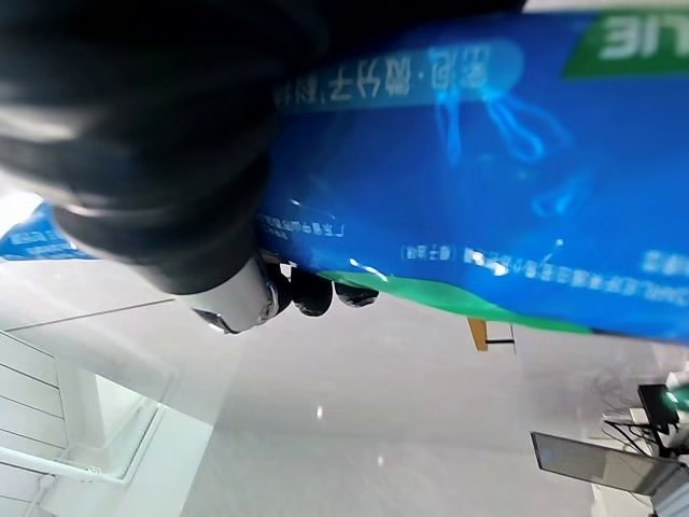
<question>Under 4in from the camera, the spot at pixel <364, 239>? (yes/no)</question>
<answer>yes</answer>
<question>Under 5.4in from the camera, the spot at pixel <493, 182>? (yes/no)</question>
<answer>yes</answer>
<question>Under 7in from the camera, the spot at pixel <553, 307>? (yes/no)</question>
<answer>yes</answer>
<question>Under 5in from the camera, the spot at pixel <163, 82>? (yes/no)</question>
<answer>yes</answer>
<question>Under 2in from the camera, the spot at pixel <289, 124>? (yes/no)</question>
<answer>no</answer>
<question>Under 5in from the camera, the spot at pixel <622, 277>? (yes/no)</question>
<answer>yes</answer>
